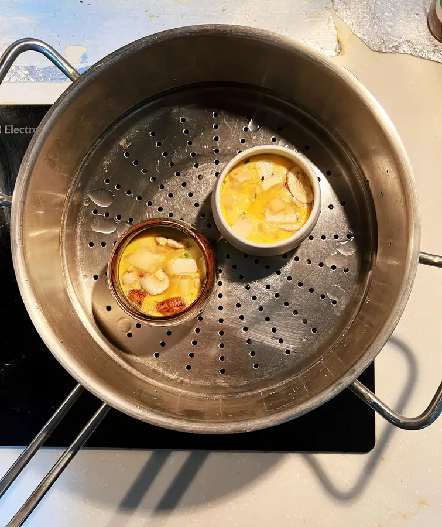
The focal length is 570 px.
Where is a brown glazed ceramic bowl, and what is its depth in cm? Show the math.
Pixel: (206, 282)
Edges: (109, 262), (215, 283)
Size in pixels = √((215 − 109)² + (283 − 262)²) = 108 px
Physical size ≈ 8.6 cm
Distance = focal length × physical size ÷ size in pixels = 570 × 8.6 ÷ 108 = 45.4 cm
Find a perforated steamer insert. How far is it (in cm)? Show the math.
Pixel: (250, 286)
Edges: (130, 115), (325, 372)
Size in pixels = √((325 − 130)² + (372 − 115)²) = 323 px
Physical size ≈ 27.7 cm
Distance = focal length × physical size ÷ size in pixels = 570 × 27.7 ÷ 323 = 48.9 cm
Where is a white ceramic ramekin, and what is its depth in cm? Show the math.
Pixel: (296, 235)
Edges: (240, 250), (298, 153)
Size in pixels = √((298 − 240)² + (250 − 153)²) = 113 px
Physical size ≈ 9.0 cm
Distance = focal length × physical size ÷ size in pixels = 570 × 9.0 ÷ 113 = 45.4 cm
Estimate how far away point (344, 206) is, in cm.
48.7
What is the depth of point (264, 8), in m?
0.56
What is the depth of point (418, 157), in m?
0.54
